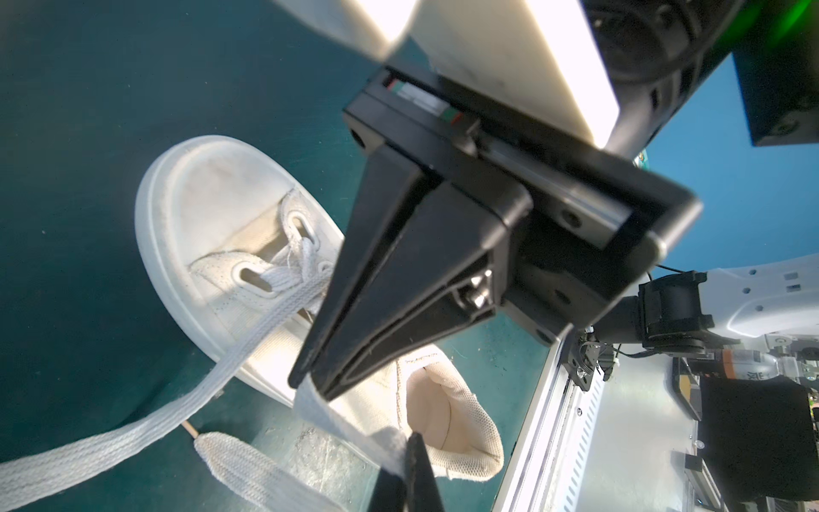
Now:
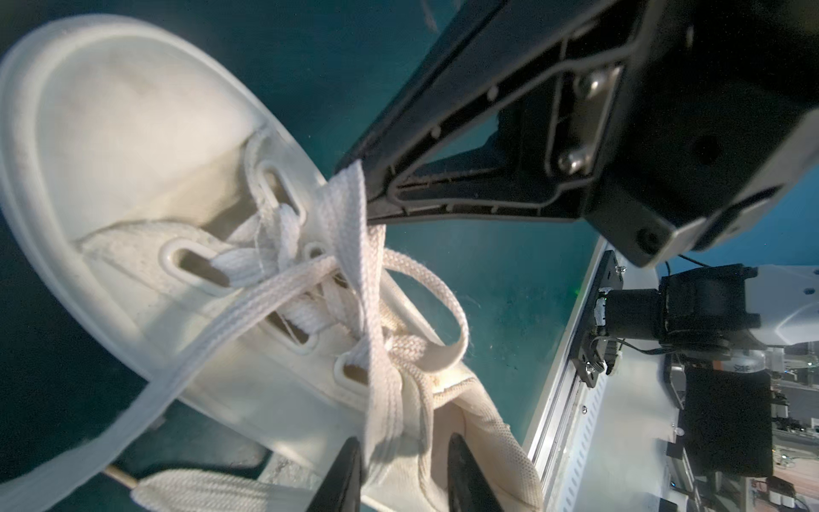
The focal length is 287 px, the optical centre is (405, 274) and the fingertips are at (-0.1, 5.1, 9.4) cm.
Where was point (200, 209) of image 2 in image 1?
[254, 243]
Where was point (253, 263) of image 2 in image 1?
[286, 275]
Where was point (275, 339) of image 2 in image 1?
[300, 325]
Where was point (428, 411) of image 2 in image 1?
[402, 372]
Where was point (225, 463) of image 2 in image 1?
[263, 427]
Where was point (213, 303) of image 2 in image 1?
[262, 302]
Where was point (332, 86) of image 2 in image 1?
[337, 152]
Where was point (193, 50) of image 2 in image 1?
[252, 151]
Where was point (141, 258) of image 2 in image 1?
[221, 274]
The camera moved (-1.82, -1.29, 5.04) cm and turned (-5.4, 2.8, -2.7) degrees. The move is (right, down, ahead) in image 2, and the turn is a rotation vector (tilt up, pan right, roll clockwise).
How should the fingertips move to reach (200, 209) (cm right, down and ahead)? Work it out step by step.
Same point in image 1: (254, 243)
Lens distortion: small
Without the rotation = (254, 243) rotated by (5.4, -2.8, 2.7) degrees = (235, 206)
Shift in x = 235 - 200 = 35 px
Pixels from centre = 235 - 405 = -170 px
Depth = (focal length × move right - pixels from centre × move ahead) / shift = (287 × (-1.82) - (-170) × 5.04) / 35 = (-522.34 - (-856.8)) / 35 = 334.46 / 35 = 9.6 cm
Right of the camera ≈ -6.8 cm
Down from the camera ≈ -2.0 cm
From the fingertips = (right, down, depth) - fingertips = (-6.8, -2.0, 9.6) - (-0.1, 5.1, 9.4) = (-6.7, -7.1, 0.2) cm
Would closing now pinch that exact spot? no
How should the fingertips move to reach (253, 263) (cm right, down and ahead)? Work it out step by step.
Same point in image 1: (286, 275)
Lens distortion: small
Without the rotation = (286, 275) rotated by (5.4, -2.8, 2.7) degrees = (269, 241)
Shift in y = 241 - 263 = -22 px
Pixels from centre = 241 - 274 = -33 px
Depth = (focal length × move down - pixels from centre × move ahead) / shift = (287 × (-1.29) - (-33) × 5.04) / (-22) = (-370.23 - (-166.32)) / (-22) = -203.91 / (-22) = 9.3 cm
Right of the camera = (x - centre x) × depth / focal length = (253 - 405) × 9.3 / 287 = -4.9 cm
Down from the camera = (y - centre y) × depth / focal length = (263 - 274) × 9.3 / 287 = -0.4 cm
From the fingertips = (right, down, depth) - fingertips = (-4.9, -0.4, 9.3) - (-0.1, 5.1, 9.4) = (-4.8, -5.5, -0.1) cm
Would closing now pinch that exact spot? no
